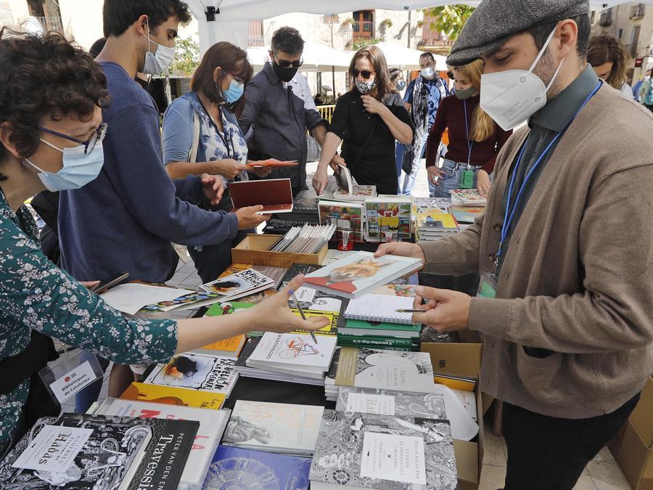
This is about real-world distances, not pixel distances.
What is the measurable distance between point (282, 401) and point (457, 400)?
760mm

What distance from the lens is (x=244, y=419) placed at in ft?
4.46

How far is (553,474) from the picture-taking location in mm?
1380

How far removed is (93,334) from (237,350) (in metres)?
0.68

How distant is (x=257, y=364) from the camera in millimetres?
1578

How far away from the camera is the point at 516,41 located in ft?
3.80

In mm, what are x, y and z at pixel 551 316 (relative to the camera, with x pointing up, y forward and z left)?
(-159, 1080, -498)

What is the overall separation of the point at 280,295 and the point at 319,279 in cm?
14

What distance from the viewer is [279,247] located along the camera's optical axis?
248 centimetres

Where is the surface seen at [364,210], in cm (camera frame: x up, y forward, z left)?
(20, 268, -21)

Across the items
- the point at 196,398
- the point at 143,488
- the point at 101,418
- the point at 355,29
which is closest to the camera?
the point at 143,488

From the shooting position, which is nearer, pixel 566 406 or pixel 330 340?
pixel 566 406

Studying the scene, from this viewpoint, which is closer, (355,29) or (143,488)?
(143,488)

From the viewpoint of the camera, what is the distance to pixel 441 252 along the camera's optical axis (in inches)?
65.5

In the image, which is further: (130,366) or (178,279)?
(178,279)

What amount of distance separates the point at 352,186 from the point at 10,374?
89.2 inches

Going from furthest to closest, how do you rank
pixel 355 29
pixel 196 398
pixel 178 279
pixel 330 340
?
pixel 355 29 > pixel 178 279 > pixel 330 340 > pixel 196 398

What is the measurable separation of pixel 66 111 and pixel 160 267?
941 mm

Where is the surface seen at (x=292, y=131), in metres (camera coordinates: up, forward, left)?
(0.85, 3.54, 0.26)

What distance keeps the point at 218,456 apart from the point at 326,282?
55cm

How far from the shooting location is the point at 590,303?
1047 millimetres

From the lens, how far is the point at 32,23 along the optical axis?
1.98 metres

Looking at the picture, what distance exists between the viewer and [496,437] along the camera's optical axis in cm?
260
